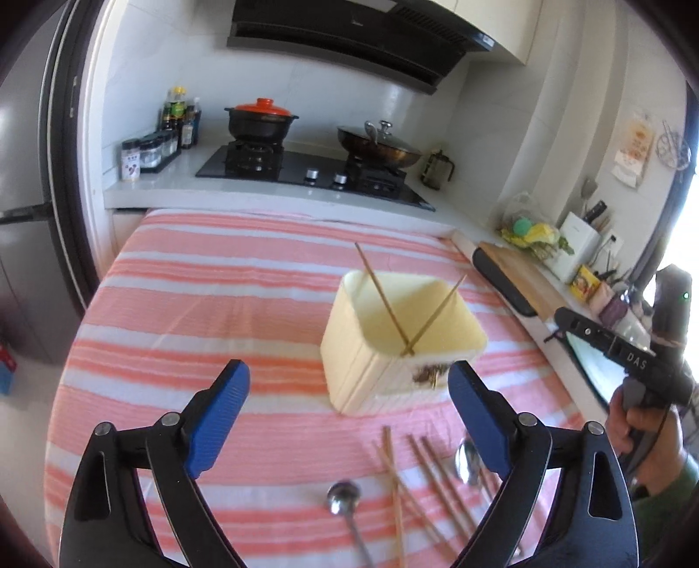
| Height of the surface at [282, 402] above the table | 0.0 cm |
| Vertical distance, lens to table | 29.2 cm |
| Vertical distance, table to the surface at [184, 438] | 20.9 cm |
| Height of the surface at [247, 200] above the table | 3.1 cm |
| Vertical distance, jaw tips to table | 18.7 cm |
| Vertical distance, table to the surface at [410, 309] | 8.1 cm |
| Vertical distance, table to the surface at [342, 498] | 1.5 cm |
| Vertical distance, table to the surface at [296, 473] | 0.0 cm |
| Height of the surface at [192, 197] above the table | 3.1 cm |
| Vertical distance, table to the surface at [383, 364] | 11.1 cm |
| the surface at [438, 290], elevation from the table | 11.1 cm |
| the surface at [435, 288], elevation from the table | 11.3 cm |
